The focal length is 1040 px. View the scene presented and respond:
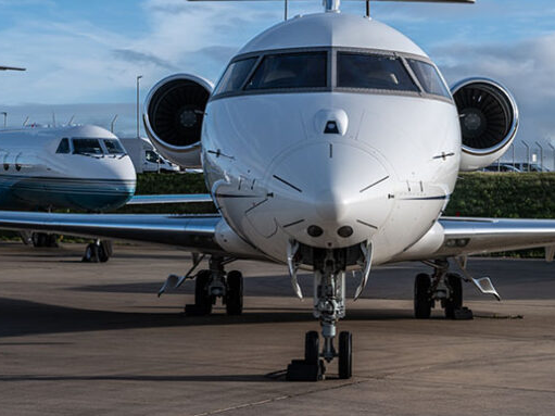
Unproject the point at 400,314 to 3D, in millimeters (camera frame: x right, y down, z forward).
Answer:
(1651, 1429, 13934)

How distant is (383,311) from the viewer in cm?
1436

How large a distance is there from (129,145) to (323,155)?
5851cm

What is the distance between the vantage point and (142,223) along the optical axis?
1144 centimetres

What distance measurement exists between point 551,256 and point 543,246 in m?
0.86

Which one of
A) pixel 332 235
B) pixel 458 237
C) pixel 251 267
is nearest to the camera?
pixel 332 235

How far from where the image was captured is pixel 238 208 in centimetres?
823

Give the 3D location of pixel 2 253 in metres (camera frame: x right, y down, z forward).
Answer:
(-7.48, 1.23, 28.65)

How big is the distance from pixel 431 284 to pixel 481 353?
11.3 feet

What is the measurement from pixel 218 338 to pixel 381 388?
354cm

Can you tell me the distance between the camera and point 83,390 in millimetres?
7527

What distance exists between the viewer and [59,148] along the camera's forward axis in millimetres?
28477

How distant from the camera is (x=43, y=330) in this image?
1155 centimetres

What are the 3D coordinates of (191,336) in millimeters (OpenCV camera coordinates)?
(-900, 1347, 11023)

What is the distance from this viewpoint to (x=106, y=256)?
25.1 m

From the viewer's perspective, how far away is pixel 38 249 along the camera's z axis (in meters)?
31.0

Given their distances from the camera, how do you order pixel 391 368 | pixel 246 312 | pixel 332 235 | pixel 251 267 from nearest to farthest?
pixel 332 235 → pixel 391 368 → pixel 246 312 → pixel 251 267

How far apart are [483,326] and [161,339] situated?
3.86m

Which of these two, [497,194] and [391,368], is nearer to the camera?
[391,368]

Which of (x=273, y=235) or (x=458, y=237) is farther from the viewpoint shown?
(x=458, y=237)

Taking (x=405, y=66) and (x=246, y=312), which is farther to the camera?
(x=246, y=312)

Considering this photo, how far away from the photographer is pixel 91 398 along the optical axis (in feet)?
23.7

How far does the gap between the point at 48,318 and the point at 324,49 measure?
5.84 meters
